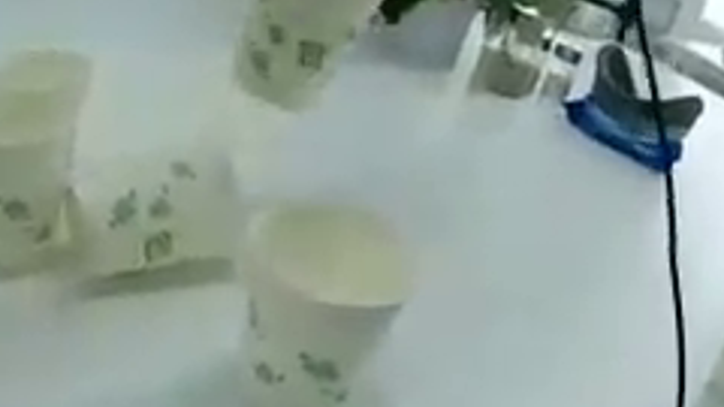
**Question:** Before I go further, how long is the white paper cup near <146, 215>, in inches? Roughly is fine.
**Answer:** About 3 in, I think.

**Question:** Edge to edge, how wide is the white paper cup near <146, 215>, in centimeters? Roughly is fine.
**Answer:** 6 cm, roughly.

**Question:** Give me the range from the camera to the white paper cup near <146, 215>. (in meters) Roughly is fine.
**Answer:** About 0.32 m from the camera.

